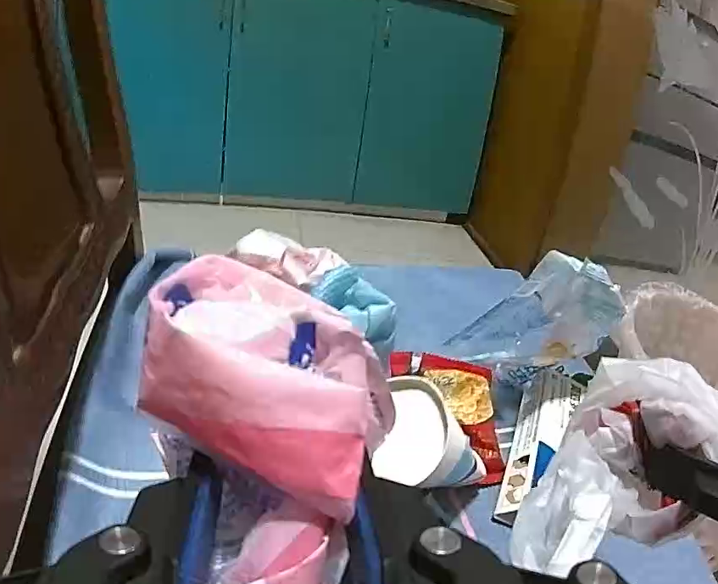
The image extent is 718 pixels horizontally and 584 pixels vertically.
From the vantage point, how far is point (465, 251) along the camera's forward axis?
1.656 m

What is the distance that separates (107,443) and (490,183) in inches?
62.55

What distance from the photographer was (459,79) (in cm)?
153.8

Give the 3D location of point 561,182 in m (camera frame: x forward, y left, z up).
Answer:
(1.287, -0.542, 0.288)

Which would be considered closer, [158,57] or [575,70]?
[575,70]

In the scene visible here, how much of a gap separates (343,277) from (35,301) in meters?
0.199

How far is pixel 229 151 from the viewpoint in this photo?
1.528m

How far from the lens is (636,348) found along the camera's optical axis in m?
0.370

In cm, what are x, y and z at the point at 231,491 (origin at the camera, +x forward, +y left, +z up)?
(10.3, 2.6, -4.3)

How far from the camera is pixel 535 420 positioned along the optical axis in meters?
0.326

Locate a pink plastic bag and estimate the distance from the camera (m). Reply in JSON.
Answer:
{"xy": [262, 412], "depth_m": 0.091}

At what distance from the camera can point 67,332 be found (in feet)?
0.786

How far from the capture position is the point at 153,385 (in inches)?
3.67

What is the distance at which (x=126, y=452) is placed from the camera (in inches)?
10.62

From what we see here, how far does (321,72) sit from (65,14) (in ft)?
4.052

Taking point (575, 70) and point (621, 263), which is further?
point (575, 70)

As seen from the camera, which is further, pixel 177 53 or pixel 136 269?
pixel 177 53

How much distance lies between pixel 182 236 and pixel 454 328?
1.146 m
